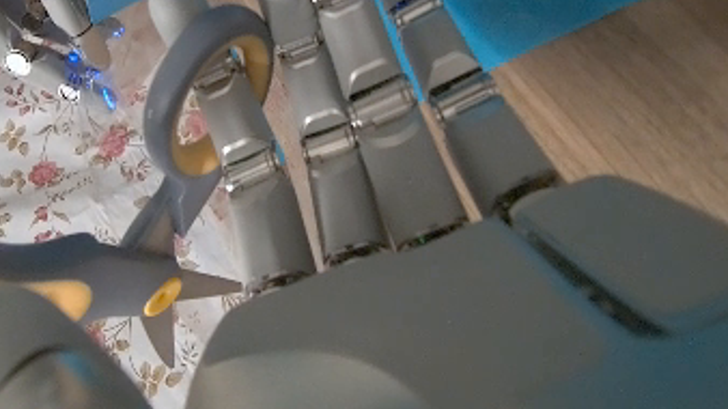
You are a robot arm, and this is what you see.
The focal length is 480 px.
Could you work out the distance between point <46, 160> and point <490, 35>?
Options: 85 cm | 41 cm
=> 85 cm
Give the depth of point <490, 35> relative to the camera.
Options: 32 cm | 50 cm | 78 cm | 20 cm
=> 20 cm
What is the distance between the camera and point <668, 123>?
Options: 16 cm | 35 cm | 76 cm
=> 16 cm
